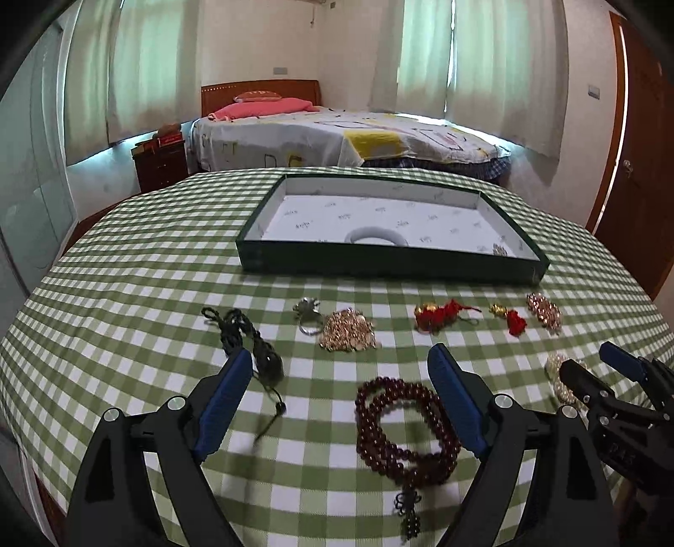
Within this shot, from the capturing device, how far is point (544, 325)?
19.4 centimetres

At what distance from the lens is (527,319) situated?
0.201 m

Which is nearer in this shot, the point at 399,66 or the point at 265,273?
the point at 265,273

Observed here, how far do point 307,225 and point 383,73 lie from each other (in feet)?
7.362

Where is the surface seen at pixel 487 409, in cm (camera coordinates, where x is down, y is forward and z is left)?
(4.2, 6.7, -4.8)

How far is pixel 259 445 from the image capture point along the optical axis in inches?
4.69

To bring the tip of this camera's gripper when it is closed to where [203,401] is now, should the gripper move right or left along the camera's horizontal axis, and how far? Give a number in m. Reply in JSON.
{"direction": "left", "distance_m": 0.046}

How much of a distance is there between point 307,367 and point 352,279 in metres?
0.100

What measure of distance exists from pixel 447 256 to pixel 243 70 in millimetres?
2829

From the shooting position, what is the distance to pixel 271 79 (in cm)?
204.7

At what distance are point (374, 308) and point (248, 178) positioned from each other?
40.9cm

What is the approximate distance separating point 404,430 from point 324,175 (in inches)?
14.14

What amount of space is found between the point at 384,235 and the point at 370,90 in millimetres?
2326

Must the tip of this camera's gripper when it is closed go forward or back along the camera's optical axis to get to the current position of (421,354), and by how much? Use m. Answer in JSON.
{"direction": "forward", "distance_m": 0.044}

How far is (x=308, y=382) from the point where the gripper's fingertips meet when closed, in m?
0.043

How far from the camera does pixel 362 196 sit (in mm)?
393

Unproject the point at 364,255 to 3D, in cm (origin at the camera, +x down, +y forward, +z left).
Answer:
(-2.3, 22.1, -2.0)

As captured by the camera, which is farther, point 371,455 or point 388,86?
point 388,86

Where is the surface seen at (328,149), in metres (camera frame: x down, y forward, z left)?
(-0.371, 0.656, 0.033)

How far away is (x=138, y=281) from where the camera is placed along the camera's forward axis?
8.67 inches

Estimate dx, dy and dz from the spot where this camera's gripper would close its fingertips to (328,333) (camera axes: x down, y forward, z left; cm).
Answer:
(0.3, 5.5, 0.9)

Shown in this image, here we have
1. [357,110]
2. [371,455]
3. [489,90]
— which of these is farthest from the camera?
[357,110]

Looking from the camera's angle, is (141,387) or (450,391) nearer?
(450,391)

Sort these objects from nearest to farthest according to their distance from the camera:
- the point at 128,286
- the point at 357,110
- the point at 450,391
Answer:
the point at 450,391
the point at 128,286
the point at 357,110

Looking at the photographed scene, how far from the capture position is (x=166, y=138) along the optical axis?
4.894ft

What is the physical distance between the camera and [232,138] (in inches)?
44.21

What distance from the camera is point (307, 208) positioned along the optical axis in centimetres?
35.2
